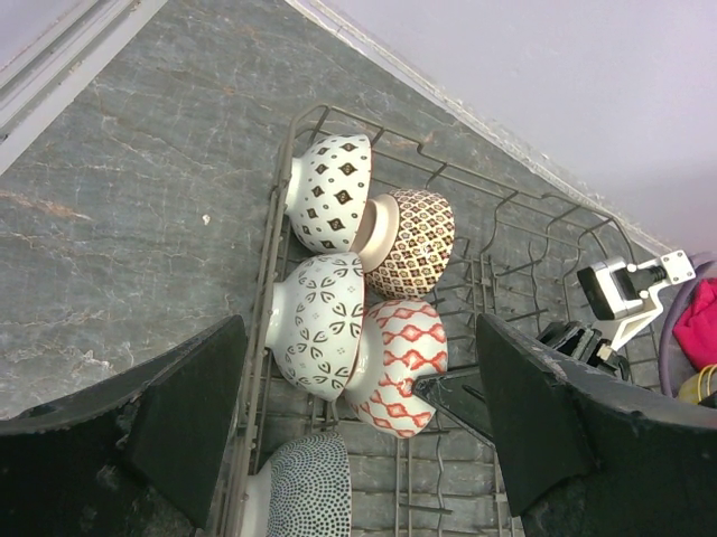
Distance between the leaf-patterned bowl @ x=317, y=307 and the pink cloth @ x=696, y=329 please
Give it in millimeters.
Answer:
684
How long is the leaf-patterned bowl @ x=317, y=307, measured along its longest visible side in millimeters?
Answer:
97
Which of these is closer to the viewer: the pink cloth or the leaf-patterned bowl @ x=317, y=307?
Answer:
leaf-patterned bowl
